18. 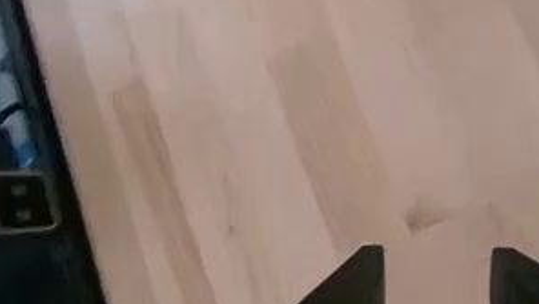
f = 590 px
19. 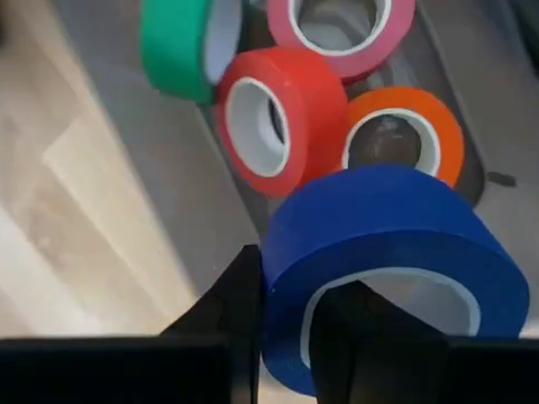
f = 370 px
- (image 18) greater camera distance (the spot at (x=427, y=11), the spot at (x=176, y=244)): the spot at (x=176, y=244)
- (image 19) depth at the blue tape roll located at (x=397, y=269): 7.6 centimeters
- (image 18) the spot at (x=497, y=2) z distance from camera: 28.6 centimeters
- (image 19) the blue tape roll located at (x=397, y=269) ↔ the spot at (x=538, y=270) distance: 16.4 centimeters
